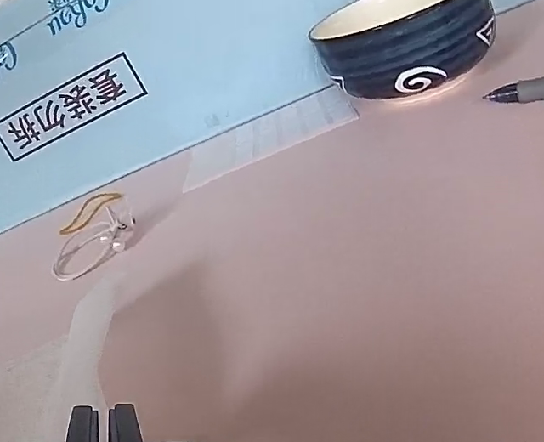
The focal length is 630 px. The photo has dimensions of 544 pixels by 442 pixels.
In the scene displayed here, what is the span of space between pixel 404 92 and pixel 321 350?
19.1 cm

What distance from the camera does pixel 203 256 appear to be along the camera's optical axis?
12.06 inches

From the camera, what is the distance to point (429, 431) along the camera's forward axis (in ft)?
0.512

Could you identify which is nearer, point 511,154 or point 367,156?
point 511,154

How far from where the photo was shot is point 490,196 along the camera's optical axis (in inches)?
9.48

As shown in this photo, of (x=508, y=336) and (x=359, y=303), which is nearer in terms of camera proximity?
(x=508, y=336)

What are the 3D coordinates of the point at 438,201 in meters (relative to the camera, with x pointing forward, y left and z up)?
(0.256, -0.069, 0.009)

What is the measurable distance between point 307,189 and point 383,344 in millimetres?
137

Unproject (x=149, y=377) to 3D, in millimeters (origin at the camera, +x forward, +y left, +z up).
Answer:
(229, 45, -59)

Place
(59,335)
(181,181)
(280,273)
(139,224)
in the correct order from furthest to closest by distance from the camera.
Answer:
(181,181)
(139,224)
(59,335)
(280,273)

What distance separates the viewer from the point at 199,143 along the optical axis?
0.484 metres

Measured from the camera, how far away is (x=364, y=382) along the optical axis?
18.2cm

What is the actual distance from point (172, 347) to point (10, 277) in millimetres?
212

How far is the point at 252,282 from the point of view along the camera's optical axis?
0.263m

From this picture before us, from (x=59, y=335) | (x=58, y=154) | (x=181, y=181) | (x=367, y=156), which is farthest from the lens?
(x=58, y=154)

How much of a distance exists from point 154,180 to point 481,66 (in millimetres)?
240

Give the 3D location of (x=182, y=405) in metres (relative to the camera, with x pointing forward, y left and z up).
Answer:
(0.208, 0.029, -0.062)

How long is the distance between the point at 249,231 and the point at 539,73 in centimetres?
18.3

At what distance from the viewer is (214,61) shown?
458 millimetres

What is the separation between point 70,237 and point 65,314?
11.5 centimetres

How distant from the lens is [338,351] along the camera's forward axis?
0.660 feet

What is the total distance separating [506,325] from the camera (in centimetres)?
17.7
